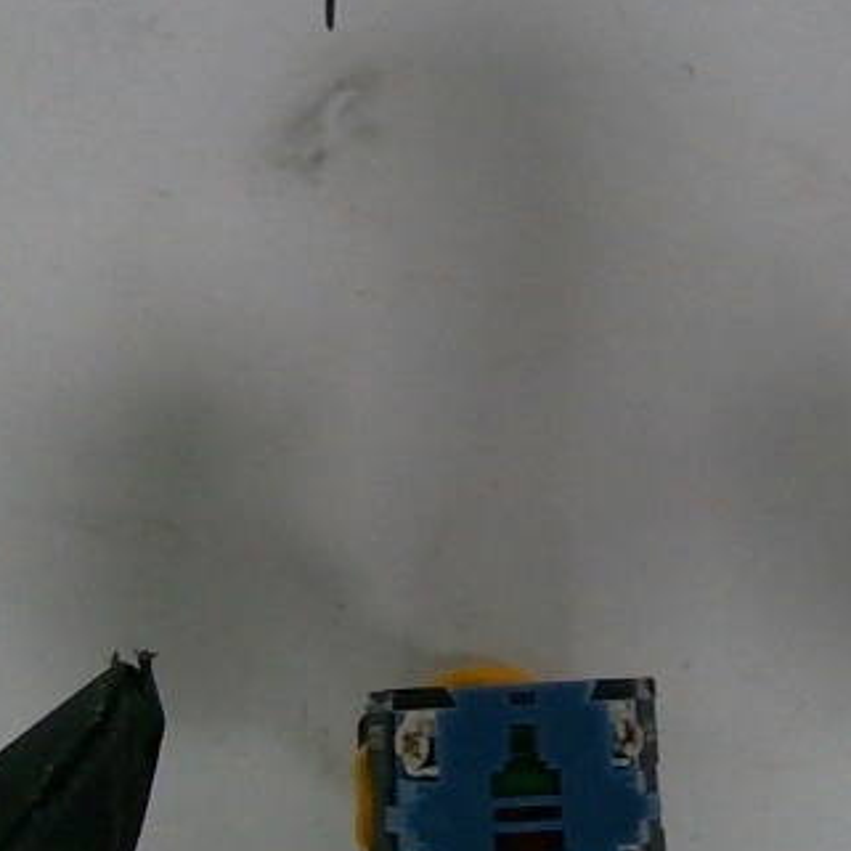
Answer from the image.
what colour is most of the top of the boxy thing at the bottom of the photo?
blue
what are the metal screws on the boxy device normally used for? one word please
fastening
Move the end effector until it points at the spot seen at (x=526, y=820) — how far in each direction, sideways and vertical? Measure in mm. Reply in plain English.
Translate 3 mm left and 27 mm down.
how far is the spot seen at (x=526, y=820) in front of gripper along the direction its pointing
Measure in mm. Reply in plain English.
Still 6 mm.
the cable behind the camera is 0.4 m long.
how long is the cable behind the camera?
the cable behind the camera is 0.4 m long.
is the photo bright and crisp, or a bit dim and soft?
it's a bit dim and soft, with some grain.
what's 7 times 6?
forty-two
